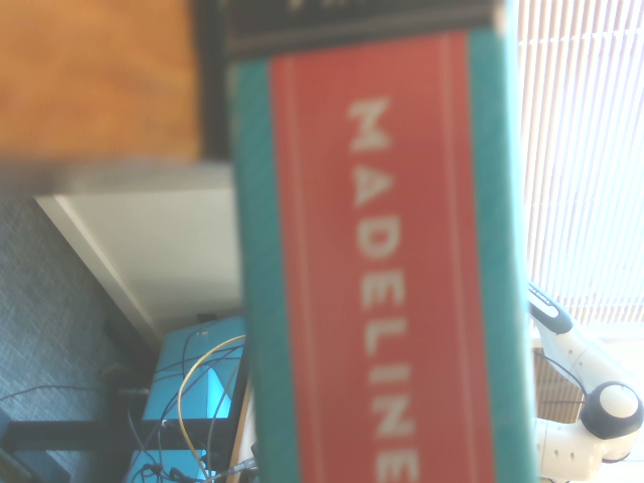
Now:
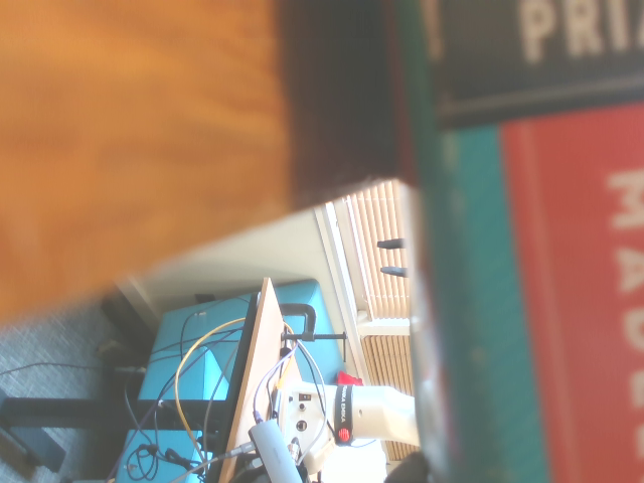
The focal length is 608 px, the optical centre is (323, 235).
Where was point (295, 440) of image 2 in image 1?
hidden
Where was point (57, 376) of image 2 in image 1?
[61, 400]
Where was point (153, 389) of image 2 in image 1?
[156, 409]
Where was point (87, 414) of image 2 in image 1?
[90, 435]
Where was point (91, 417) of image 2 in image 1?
[95, 438]
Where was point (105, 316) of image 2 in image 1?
[107, 338]
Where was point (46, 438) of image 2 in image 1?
[51, 461]
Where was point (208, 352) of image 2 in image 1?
[210, 371]
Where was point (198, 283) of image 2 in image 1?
[199, 302]
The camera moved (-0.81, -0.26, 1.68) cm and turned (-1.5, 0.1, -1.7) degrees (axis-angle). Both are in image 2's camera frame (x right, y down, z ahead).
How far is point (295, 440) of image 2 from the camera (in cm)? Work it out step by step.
In image 1: hidden, so can't triangulate
Depth by eye: about 130.6 cm
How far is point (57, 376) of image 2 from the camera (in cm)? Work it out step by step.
In image 1: (61, 400)
Lens distortion: small
Corrected for the turn = (61, 400) rotated by (1.5, -0.1, 1.7) degrees = (57, 375)
Shift in y = 375 - 376 = -1 px, too small to triangulate
Depth by eye: about 189.5 cm
